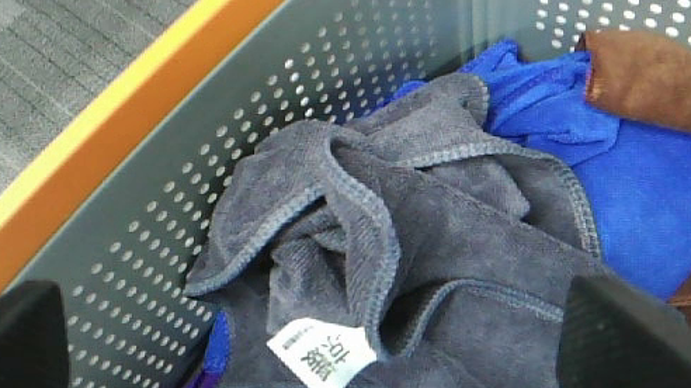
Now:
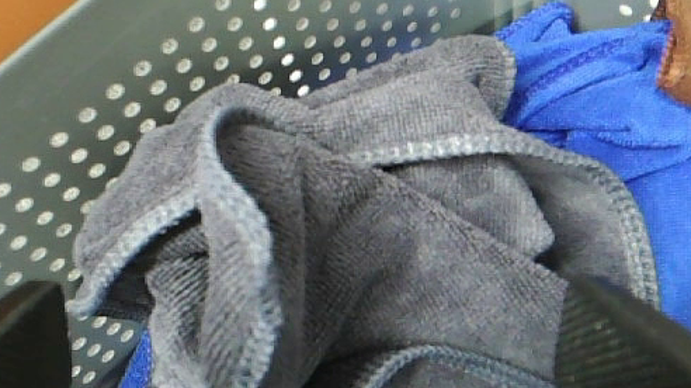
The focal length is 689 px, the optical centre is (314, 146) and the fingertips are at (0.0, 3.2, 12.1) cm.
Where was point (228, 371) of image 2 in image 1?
[366, 291]
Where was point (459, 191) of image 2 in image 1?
[467, 181]
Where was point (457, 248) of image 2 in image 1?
[474, 216]
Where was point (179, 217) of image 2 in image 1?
[299, 210]
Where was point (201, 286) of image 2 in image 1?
[310, 255]
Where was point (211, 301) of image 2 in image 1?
[354, 251]
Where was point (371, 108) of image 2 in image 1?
[408, 131]
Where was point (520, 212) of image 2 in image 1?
[507, 192]
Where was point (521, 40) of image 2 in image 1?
[483, 69]
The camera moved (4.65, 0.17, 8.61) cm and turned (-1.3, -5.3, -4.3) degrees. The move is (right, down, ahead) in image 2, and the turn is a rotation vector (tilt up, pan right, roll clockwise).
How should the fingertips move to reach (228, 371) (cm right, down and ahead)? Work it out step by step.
In image 1: (366, 291)
Lens distortion: small
Without the rotation = (366, 291) rotated by (1.3, 5.3, 4.3) degrees = (420, 282)
Disparity in x = 420 - 228 = 192 px
Pixels from centre = 420 - 314 = 106 px
Depth = (focal length * move right - pixels from centre * move ahead) / disparity = (689 * 4.65 - 106 * 8.61) / 192 = (3203.85 - 912.66) / 192 = 2291.19 / 192 = 11.9 cm
Right of the camera = (x - centre x) * depth / focal length = (228 - 314) * 11.9 / 689 = -1.5 cm
Down from the camera = (y - centre y) * depth / focal length = (371 - 146) * 11.9 / 689 = 3.9 cm
Offset = (right, down, depth) - fingertips = (-1.5, 3.9, 11.9) - (0.0, 3.2, 12.1) = (-1.5, 0.7, -0.2) cm
Would the fingertips close on that exact spot? yes
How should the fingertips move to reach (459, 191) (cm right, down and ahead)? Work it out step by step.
In image 1: (467, 181)
Lens distortion: small
Without the rotation = (467, 181) rotated by (1.3, 5.3, 4.3) degrees = (533, 180)
Disparity in x = 533 - 459 = 74 px
Pixels from centre = 533 - 314 = 219 px
Depth = (focal length * move right - pixels from centre * move ahead) / disparity = (689 * 4.65 - 219 * 8.61) / 74 = (3203.85 - 1885.59) / 74 = 1318.26 / 74 = 17.8 cm
Right of the camera = (x - centre x) * depth / focal length = (459 - 314) * 17.8 / 689 = 3.7 cm
Down from the camera = (y - centre y) * depth / focal length = (191 - 146) * 17.8 / 689 = 1.2 cm
Offset = (right, down, depth) - fingertips = (3.7, 1.2, 17.8) - (0.0, 3.2, 12.1) = (3.7, -2.0, 5.7) cm
Would the fingertips close on that exact spot? no
